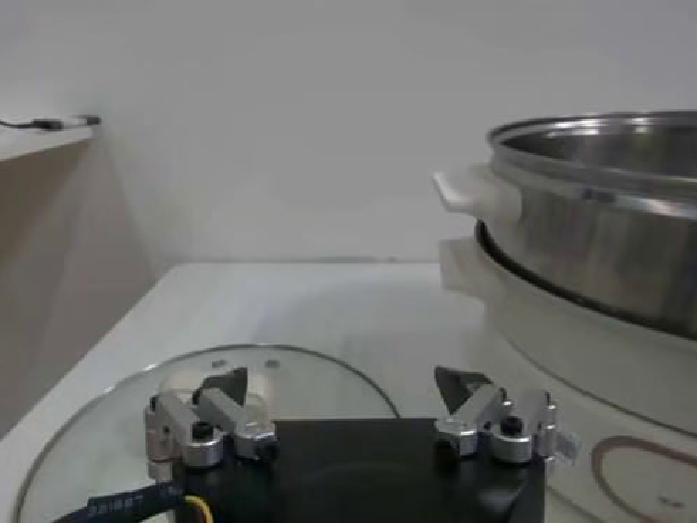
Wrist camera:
The distance from the camera to the spot at pixel (555, 36) is 568 millimeters.
The depth of the spot at pixel (310, 395) is 410 millimeters.
Between the spot at pixel (226, 168) and the spot at pixel (535, 370), the more distant from the lens is the spot at pixel (226, 168).
